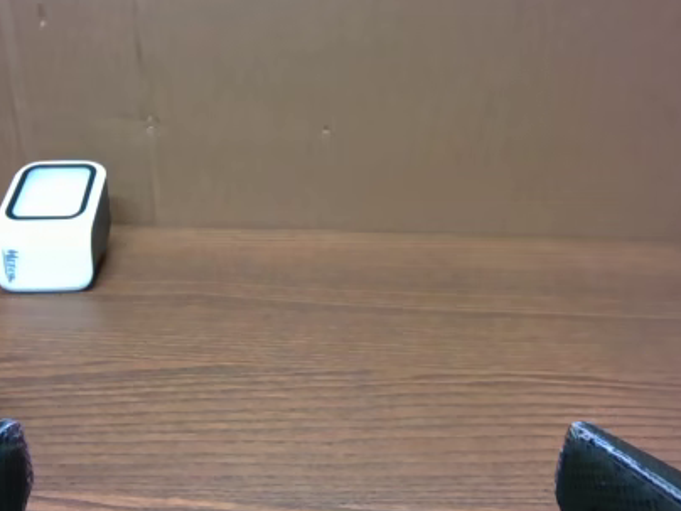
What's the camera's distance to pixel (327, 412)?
Its depth is about 36.7cm.
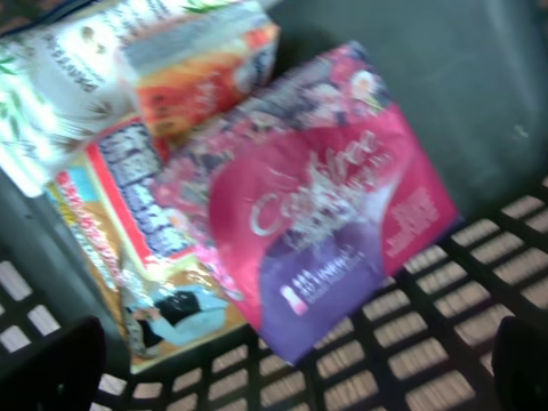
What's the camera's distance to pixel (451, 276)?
Its depth is about 20.9cm.
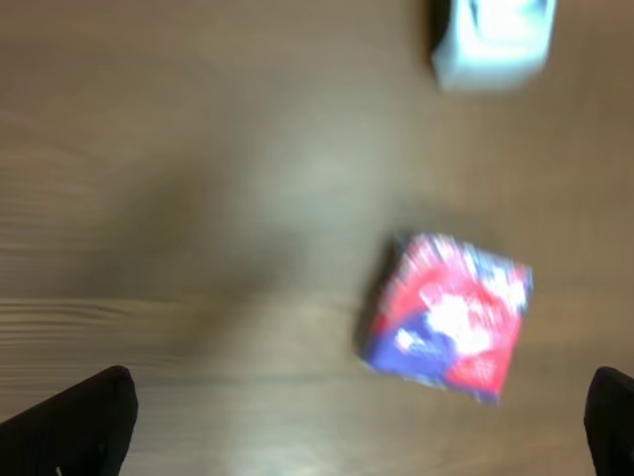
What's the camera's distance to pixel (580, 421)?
Its depth is about 45.1cm.
